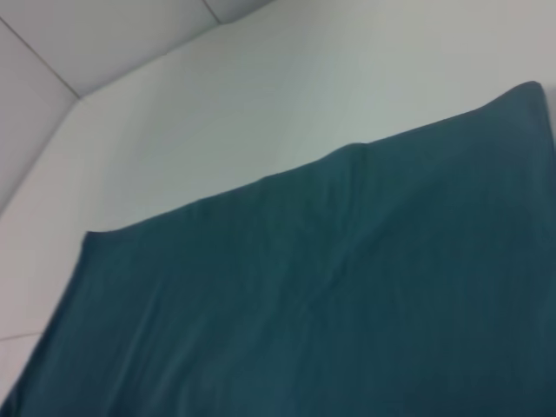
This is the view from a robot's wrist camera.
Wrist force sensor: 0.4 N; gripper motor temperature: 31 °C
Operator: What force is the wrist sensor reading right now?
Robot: The wrist force sensor reads 0.4 N.
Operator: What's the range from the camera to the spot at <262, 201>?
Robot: 0.519 m
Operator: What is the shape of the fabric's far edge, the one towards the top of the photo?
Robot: It is a mostly straight, slanting edge with a few gentle bumps.
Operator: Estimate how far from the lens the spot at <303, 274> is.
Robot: 0.420 m
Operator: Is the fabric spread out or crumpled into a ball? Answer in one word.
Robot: Spread
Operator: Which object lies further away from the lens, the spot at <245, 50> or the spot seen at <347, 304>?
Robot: The spot at <245, 50>
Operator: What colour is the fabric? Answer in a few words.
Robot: Dark teal, a blue-green
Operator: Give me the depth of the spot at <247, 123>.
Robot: 0.651 m
